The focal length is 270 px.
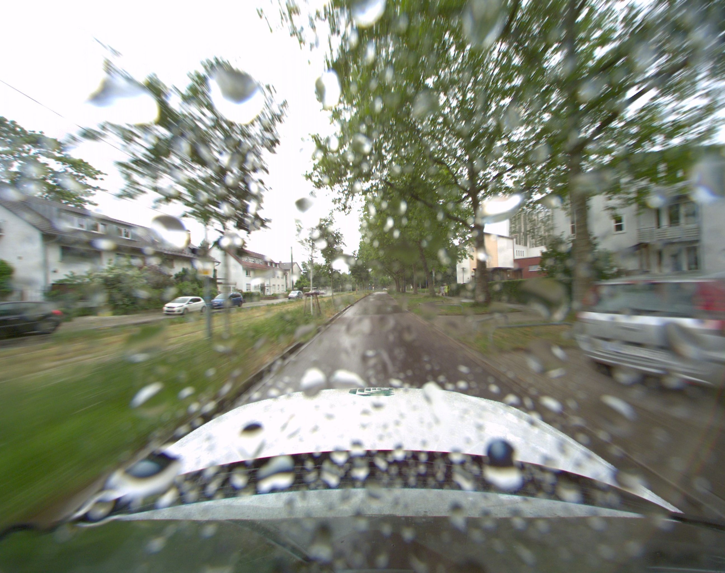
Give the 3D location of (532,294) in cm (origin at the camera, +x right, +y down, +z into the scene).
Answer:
(985, 56, 1616)

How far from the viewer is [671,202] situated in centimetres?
1794

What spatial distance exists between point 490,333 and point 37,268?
3098 centimetres

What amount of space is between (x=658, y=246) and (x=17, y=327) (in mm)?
35802

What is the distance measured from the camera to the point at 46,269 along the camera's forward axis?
20444 millimetres

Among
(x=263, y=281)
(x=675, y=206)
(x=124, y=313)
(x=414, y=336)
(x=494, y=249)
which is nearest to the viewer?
(x=414, y=336)

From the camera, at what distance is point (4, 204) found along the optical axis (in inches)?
796

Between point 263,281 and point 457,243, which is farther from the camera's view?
point 263,281

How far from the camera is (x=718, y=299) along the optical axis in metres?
2.92

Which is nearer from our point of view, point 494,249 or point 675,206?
point 675,206

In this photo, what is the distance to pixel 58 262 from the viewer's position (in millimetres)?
21281

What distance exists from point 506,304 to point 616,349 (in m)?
14.1

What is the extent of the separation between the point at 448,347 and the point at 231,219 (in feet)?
19.3

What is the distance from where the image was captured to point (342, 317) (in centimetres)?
1399

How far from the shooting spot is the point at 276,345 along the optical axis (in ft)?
22.3

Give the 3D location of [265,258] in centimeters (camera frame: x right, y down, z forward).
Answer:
(-2554, -658, 6782)

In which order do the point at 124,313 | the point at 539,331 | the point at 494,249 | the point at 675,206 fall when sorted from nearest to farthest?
the point at 539,331 < the point at 675,206 < the point at 124,313 < the point at 494,249

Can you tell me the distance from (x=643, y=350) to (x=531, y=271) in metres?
35.1

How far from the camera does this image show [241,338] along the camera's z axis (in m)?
7.26

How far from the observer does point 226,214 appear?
18.4ft

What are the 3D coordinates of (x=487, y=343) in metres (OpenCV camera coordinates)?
(2.81, 1.36, 6.39)

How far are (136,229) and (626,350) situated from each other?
38061 millimetres

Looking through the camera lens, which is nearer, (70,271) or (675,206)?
(675,206)
